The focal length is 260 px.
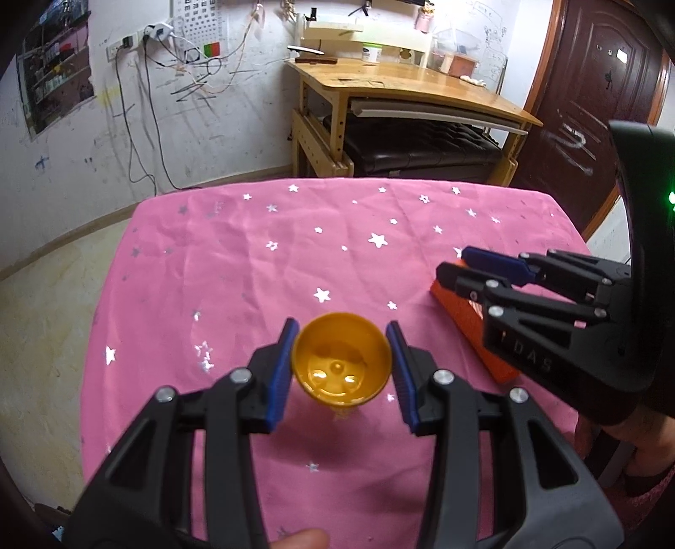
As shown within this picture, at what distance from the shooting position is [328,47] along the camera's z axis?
0.940 meters

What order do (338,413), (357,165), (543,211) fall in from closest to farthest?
1. (338,413)
2. (543,211)
3. (357,165)

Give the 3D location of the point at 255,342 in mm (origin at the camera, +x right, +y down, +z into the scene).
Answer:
(-53, 47, 151)

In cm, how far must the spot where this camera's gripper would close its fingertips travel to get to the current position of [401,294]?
7.0

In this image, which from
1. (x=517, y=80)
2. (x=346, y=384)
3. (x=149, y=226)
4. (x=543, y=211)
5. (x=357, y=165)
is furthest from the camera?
(x=517, y=80)

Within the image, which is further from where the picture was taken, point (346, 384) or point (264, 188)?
point (264, 188)

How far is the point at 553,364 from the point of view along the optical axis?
68 millimetres

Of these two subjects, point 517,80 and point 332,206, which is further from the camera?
point 517,80

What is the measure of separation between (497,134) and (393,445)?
216.5 centimetres

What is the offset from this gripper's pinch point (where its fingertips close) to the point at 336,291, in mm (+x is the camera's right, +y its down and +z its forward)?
(-3, -18, 50)

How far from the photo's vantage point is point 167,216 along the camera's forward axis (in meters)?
0.210

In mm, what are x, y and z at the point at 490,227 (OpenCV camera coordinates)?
(158, -42, 242)

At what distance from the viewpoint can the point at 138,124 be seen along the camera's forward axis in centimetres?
85.2

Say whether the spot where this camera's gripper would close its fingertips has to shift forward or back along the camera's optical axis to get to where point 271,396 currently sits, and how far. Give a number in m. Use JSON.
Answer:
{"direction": "back", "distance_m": 0.059}

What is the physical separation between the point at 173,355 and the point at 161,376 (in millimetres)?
17

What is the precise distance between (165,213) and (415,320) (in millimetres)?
246

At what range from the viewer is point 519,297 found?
0.102 meters

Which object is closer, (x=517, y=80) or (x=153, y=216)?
(x=153, y=216)

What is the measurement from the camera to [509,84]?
4.164 feet

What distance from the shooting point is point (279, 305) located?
0.169 m

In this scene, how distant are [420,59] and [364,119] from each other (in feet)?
2.105

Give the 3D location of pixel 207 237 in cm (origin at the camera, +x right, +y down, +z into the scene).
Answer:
(-11.2, -2.5, 19.8)

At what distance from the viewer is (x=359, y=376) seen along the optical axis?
0.354 feet

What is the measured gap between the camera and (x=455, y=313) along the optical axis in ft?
0.557

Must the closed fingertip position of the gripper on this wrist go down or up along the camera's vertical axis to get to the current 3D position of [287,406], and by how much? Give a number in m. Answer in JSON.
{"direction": "down", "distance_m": 0.044}

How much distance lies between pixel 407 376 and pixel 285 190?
209mm

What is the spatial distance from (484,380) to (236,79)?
1.387 metres
